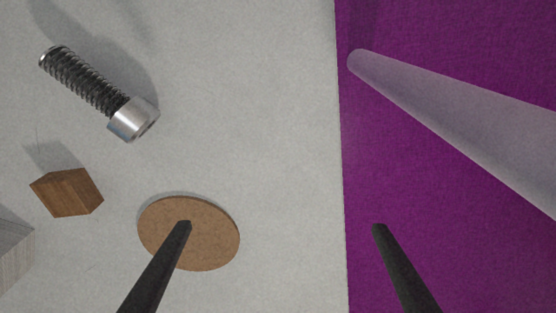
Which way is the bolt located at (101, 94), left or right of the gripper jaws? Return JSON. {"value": "left"}
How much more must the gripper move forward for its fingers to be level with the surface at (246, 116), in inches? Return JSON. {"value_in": 2.7}
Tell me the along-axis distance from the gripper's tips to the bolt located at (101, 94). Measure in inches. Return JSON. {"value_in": 1.8}
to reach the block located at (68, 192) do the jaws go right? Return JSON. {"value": false}
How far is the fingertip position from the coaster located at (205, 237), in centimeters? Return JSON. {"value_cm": 12.4}
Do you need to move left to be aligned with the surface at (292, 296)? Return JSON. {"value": false}
